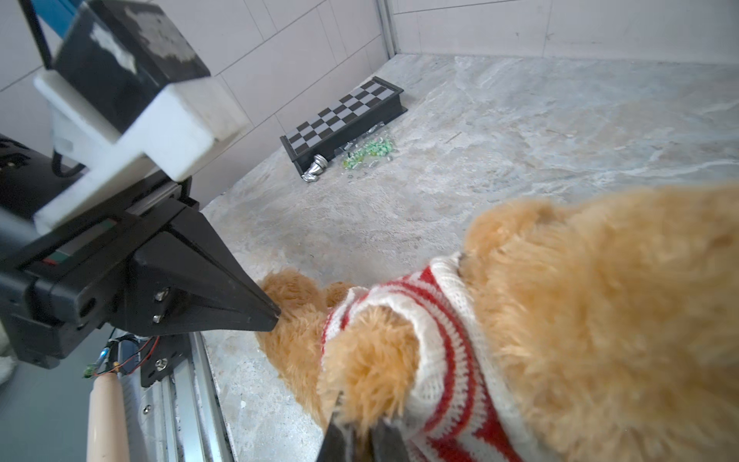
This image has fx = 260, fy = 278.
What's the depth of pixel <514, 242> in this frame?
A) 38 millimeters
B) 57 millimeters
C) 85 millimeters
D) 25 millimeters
C)
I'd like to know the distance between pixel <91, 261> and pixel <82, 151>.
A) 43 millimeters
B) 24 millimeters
A)
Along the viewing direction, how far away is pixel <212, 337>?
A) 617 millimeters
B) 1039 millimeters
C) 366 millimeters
C)
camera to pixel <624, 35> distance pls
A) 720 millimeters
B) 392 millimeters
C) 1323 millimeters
B)
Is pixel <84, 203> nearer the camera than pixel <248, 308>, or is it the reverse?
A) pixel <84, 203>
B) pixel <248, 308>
A)
